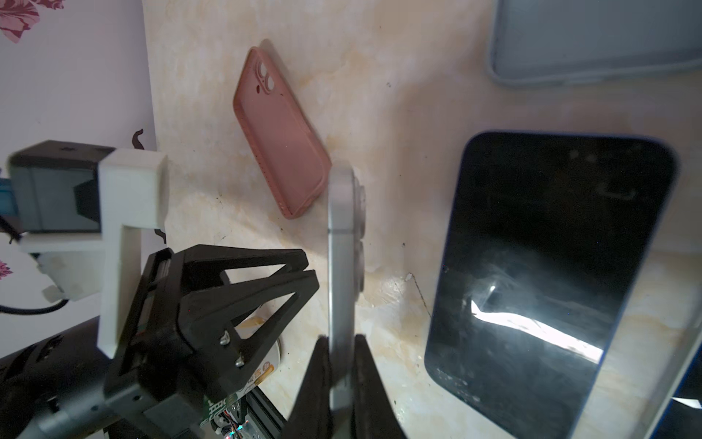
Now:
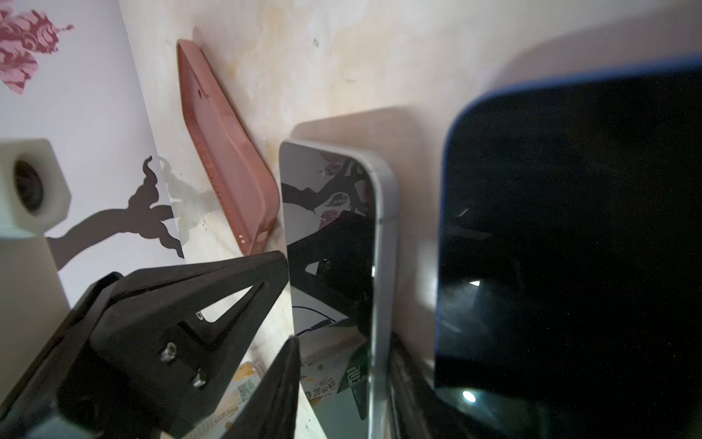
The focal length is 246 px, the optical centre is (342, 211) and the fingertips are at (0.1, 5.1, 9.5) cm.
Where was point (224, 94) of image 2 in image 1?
[291, 95]
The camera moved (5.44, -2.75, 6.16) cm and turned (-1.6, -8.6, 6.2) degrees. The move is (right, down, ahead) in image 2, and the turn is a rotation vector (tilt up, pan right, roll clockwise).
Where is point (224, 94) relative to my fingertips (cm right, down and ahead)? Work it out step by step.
In image 1: (291, 95)
Lens distortion: small
Without the rotation = (291, 95) rotated by (1.6, 8.6, -6.2) degrees = (316, 93)
Parallax in x = 316 − 224 = 92 px
Pixels from centre = 316 − 342 = -26 px
Depth = (focal length × move right − pixels from centre × move ahead) ÷ parallax = (246 × 5.44 − (-26) × 6.16) ÷ 92 = (1338.24 − (-160.16)) ÷ 92 = 1498.4 ÷ 92 = 16.3 cm
Right of the camera ≈ -7.8 cm
Down from the camera ≈ -7.2 cm
Offset = (right, down, depth) − fingertips = (-7.8, -7.2, 16.3) − (0.1, 5.1, 9.5) = (-7.9, -12.3, 6.8) cm
Is that point where the fingertips would close? no
